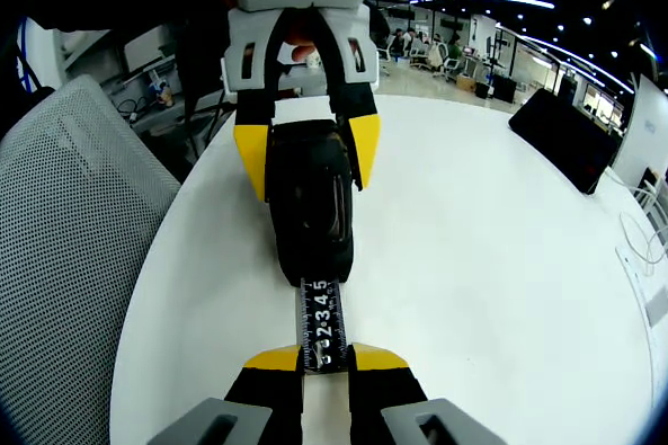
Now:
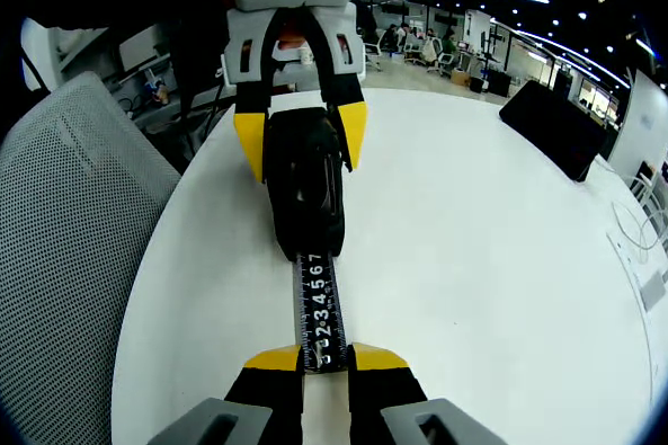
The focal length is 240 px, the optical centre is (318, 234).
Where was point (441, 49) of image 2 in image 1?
[446, 54]
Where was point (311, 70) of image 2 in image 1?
[317, 74]
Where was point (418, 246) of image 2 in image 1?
[429, 269]
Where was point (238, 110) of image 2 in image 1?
[238, 122]
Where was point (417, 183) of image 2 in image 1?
[428, 199]
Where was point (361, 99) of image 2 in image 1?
[374, 111]
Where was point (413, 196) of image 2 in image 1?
[425, 214]
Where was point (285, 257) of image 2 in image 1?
[288, 282]
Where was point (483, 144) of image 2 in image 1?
[494, 156]
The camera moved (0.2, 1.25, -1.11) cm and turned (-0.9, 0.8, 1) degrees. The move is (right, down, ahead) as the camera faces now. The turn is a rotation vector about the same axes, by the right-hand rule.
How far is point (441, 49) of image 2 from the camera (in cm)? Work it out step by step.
In image 1: (446, 54)
Lens distortion: too large to triangulate
Depth by eye ≈ 318.7 cm
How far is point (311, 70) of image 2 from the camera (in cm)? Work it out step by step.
In image 1: (317, 74)
Lens distortion: too large to triangulate
Depth by eye ≈ 77.0 cm
